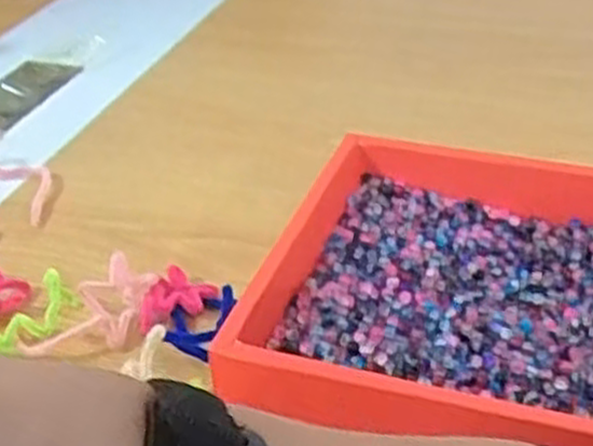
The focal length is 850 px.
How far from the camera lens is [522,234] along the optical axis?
0.56 metres

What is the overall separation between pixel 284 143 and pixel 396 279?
0.752ft

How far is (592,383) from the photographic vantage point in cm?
44.9

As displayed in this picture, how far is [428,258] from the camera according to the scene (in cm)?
53.7

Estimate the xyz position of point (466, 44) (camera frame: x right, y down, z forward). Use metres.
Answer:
(0.178, -0.186, 0.876)

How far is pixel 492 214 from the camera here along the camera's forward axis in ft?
1.88

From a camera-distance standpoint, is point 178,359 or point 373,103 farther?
point 373,103

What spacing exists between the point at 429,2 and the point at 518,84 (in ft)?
1.03

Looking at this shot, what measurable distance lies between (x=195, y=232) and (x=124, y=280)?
92 mm

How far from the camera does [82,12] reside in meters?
0.96

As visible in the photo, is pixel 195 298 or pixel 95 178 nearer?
pixel 195 298

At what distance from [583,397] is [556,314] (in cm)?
7.7

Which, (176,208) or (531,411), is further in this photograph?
(176,208)

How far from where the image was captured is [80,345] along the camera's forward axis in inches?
20.29

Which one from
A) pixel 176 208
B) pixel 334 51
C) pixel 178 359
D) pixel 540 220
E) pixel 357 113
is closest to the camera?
pixel 178 359

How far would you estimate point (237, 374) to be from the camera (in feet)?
1.38

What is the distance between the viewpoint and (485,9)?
1000 mm

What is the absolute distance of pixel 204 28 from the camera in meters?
0.89

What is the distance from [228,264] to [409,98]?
0.27 m

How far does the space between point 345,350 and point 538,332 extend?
0.12 m

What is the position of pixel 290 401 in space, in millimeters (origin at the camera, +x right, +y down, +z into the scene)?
(-3, 85, 407)

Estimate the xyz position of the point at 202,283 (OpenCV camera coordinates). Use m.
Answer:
(-0.060, 0.038, 0.543)

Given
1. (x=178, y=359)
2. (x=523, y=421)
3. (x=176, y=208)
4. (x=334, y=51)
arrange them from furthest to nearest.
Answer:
(x=334, y=51), (x=176, y=208), (x=178, y=359), (x=523, y=421)
